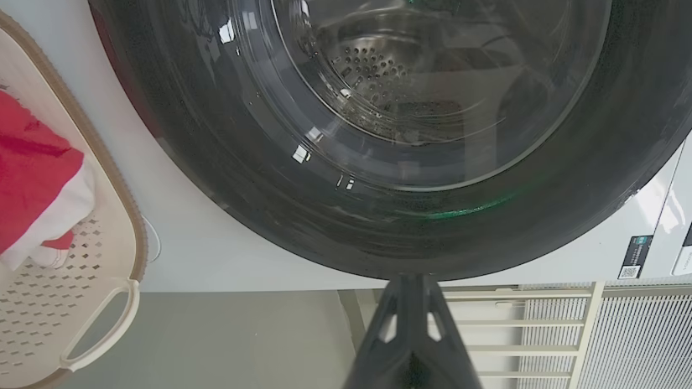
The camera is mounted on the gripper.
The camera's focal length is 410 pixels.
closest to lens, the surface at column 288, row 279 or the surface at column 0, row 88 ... The surface at column 0, row 88.
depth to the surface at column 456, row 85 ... 41.0 cm.
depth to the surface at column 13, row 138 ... 41.8 cm.
